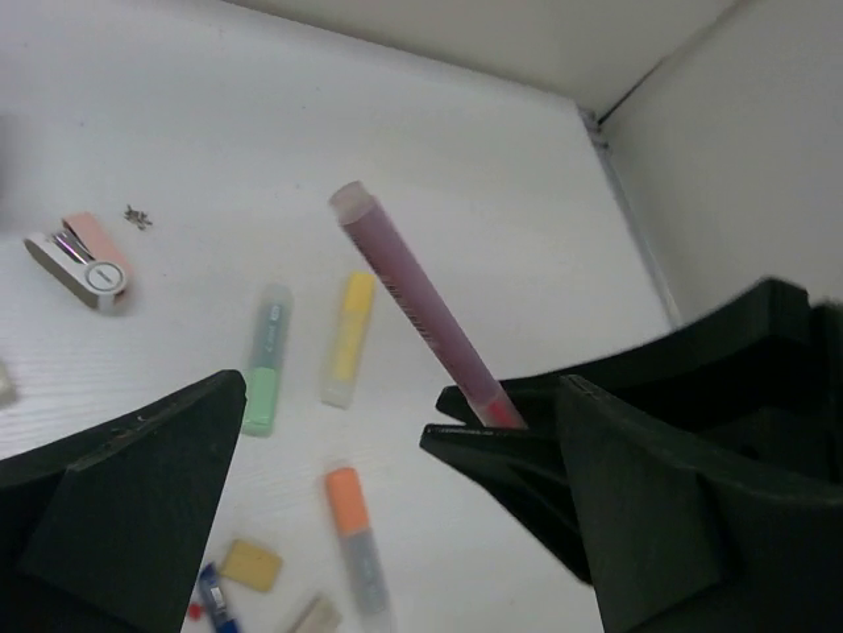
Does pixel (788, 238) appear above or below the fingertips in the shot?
above
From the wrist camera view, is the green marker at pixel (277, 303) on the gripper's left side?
yep
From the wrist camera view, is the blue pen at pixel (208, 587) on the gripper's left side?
yep
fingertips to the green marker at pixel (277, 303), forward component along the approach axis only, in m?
0.188 metres
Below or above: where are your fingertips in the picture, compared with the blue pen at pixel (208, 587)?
above
